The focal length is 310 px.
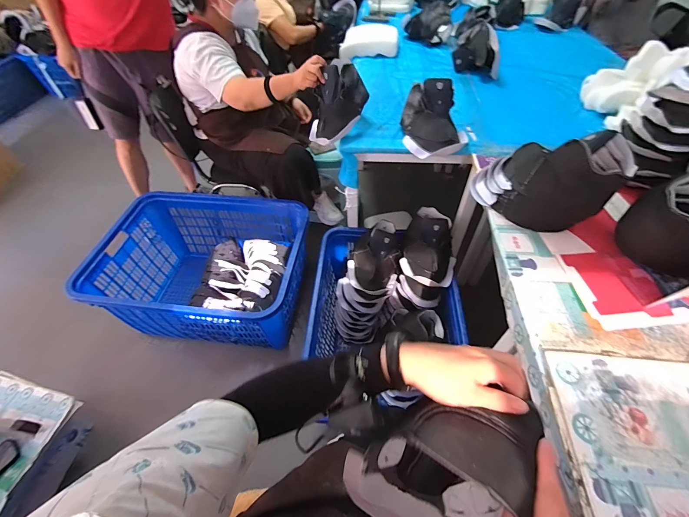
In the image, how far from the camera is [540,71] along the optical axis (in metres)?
1.339

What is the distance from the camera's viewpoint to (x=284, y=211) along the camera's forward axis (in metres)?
1.455

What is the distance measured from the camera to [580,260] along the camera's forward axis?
694 millimetres

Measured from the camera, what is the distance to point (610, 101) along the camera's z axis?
3.326ft

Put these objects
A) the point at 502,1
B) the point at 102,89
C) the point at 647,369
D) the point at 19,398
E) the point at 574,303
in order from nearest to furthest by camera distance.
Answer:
1. the point at 647,369
2. the point at 574,303
3. the point at 19,398
4. the point at 102,89
5. the point at 502,1

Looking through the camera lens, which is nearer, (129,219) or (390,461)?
(390,461)

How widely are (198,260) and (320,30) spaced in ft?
5.238

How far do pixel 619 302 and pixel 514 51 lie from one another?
1446 millimetres

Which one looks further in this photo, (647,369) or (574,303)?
(574,303)

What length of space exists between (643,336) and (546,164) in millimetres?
377

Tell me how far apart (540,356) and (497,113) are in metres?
0.936

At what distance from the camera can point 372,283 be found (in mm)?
1154

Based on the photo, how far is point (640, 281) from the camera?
0.653 m

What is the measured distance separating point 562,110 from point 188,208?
5.286 ft

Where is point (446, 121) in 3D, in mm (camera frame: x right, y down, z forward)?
(312, -418, 946)

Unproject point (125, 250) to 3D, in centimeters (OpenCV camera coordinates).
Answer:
(-94.9, -3.5, 134.5)

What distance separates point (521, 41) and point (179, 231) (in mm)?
2009

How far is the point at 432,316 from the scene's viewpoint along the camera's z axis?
116.6 centimetres

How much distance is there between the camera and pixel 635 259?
0.689 metres

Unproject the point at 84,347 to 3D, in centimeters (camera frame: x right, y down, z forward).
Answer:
(-121.1, 41.6, 144.7)

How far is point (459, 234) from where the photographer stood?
115.4 centimetres

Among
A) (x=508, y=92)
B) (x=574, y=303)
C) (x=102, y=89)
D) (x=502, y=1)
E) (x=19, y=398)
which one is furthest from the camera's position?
(x=502, y=1)

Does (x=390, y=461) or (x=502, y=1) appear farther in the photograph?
(x=502, y=1)
